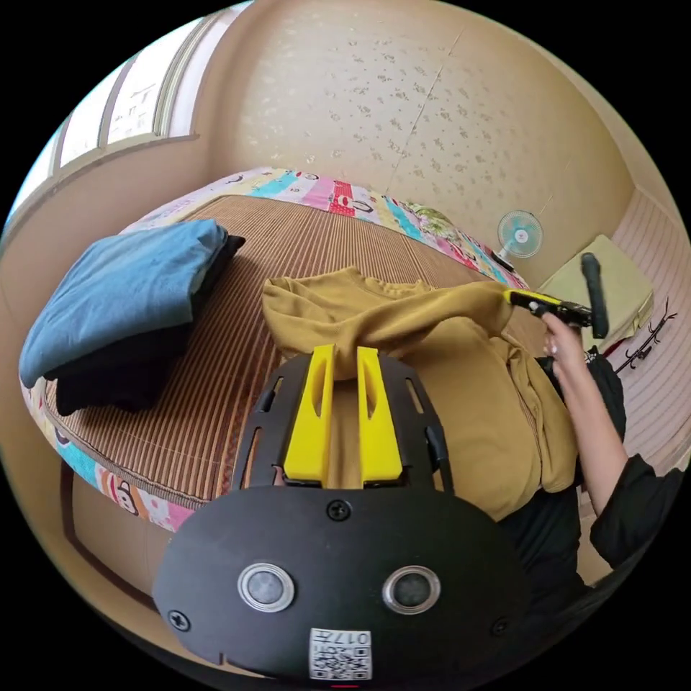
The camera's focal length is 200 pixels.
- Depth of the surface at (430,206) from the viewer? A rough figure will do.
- 1175 millimetres
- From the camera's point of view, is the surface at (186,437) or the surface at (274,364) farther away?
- The surface at (274,364)
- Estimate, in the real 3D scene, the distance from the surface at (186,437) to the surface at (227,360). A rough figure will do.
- 102 millimetres
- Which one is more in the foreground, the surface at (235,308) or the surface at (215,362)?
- The surface at (215,362)
